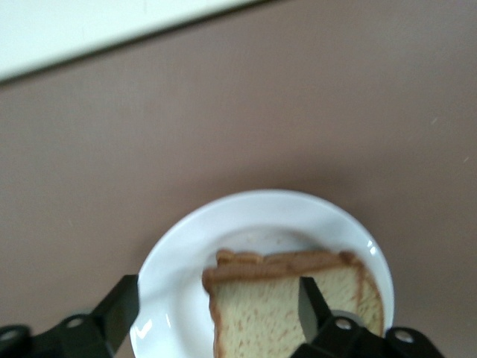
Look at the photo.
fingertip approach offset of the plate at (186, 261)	78 millimetres
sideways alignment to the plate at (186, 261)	34 millimetres left
